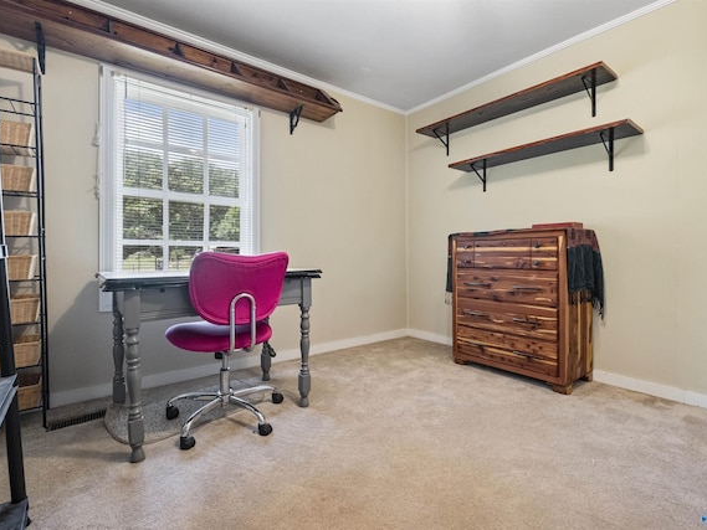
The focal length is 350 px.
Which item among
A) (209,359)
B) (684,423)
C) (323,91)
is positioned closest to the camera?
(684,423)

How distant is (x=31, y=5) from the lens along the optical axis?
1970 millimetres

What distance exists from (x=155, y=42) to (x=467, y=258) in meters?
2.76

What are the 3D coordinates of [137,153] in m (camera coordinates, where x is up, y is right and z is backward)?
(0.80, -1.55, -2.51)

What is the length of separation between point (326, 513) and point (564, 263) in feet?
6.74

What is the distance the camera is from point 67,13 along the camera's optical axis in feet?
6.79

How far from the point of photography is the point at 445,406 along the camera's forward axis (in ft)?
7.16

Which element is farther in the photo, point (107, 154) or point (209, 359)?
point (209, 359)

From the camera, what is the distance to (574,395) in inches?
92.6

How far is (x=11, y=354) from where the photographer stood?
1.24m

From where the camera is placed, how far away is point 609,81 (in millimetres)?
2532

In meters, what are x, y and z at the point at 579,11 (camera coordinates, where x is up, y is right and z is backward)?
(1.76, 1.57, -2.42)

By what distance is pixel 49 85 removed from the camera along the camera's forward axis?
220cm

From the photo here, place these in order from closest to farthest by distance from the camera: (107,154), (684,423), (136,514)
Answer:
(136,514) < (684,423) < (107,154)

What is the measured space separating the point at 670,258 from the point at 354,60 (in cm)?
279

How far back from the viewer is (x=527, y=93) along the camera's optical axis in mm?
2722

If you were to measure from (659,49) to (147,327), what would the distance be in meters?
4.03

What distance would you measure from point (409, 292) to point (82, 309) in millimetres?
3047

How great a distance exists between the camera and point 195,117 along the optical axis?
2771 millimetres

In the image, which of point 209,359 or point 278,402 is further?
point 209,359

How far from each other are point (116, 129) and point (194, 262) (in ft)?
4.86

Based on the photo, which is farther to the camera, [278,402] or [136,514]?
[278,402]

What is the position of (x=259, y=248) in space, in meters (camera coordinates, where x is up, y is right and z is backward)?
(0.14, -0.82, -3.04)
